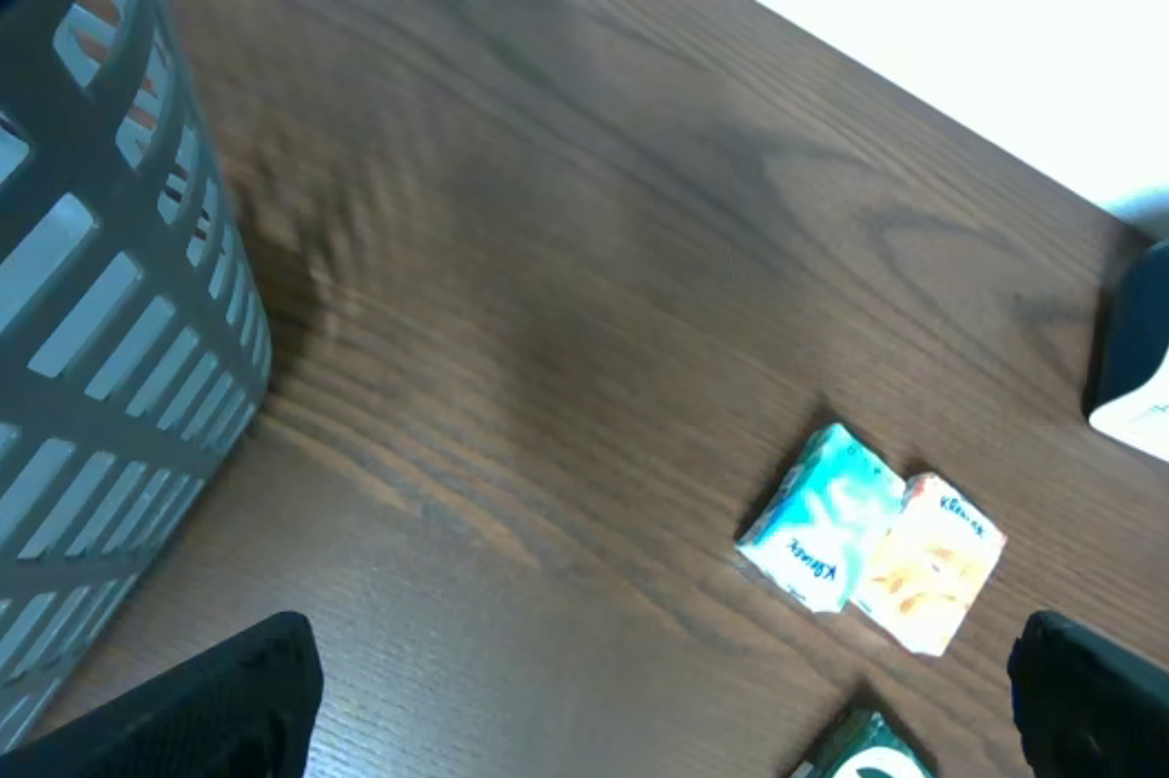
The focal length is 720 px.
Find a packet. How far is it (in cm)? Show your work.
Position in the image: (835, 508)
Edge pixels: (781, 589), (873, 455)
Apparent span = sqrt((873 - 781)^2 + (589 - 455)^2) = 163 px
Real span ≈ 7.6 cm
Depth = focal length * real span / apparent span = 720 * 7.6 / 163 = 33.6 cm
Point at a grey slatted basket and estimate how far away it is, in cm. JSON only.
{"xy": [105, 313], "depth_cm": 18.4}
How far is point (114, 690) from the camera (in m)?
0.274
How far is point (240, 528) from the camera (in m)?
0.298
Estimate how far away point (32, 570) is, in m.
0.207
